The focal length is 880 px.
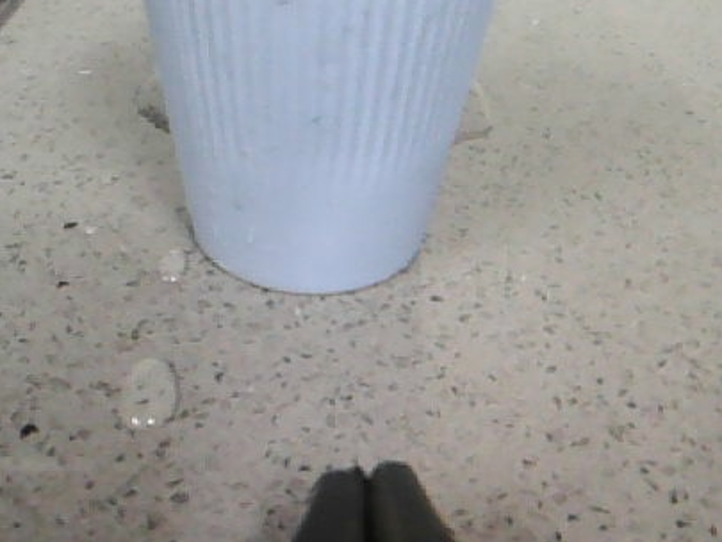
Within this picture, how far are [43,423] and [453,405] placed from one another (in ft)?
0.270

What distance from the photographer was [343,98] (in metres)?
0.164

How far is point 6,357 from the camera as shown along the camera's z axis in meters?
0.182

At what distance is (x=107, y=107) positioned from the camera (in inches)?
10.66

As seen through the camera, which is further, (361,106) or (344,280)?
(344,280)

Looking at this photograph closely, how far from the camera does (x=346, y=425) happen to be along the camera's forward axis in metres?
0.178

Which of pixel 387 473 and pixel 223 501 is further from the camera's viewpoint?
pixel 223 501

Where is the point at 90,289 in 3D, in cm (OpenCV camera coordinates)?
(-6.2, 0.4, 20.2)

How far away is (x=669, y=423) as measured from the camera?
188mm

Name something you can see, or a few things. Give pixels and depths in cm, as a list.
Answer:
- pale blue ribbed cup (318, 65): 15.8 cm

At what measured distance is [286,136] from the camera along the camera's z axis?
6.73 inches

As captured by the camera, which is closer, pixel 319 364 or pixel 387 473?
pixel 387 473

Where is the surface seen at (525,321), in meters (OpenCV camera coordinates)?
(0.039, 0.012, 0.209)

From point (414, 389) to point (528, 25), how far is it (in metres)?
0.222

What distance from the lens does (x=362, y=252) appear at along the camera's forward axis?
202 millimetres

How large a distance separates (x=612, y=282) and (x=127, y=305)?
121 mm

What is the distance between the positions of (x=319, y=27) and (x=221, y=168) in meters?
0.043

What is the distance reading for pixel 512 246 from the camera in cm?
23.4
